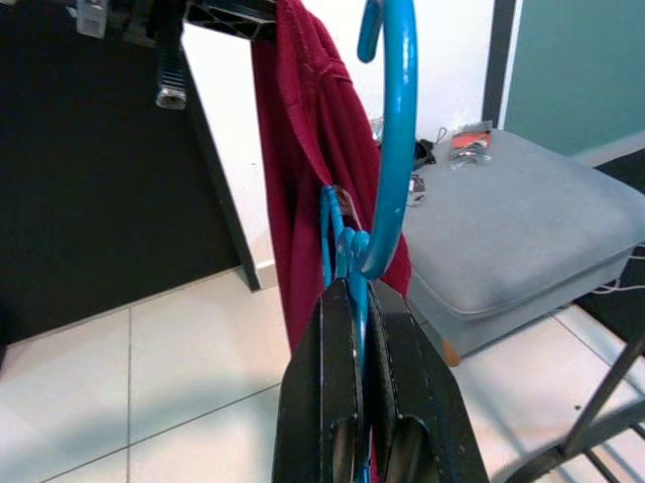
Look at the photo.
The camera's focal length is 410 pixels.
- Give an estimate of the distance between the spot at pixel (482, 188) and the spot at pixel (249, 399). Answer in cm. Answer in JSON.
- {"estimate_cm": 78.3}
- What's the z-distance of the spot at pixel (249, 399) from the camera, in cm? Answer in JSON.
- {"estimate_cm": 104.4}
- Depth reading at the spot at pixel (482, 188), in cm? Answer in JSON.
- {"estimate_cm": 96.6}
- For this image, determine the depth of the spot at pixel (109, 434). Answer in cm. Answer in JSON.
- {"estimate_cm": 100.6}
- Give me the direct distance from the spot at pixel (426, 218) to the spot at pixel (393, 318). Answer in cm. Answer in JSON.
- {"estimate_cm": 86.1}
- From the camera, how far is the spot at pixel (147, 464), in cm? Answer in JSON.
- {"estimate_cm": 94.3}
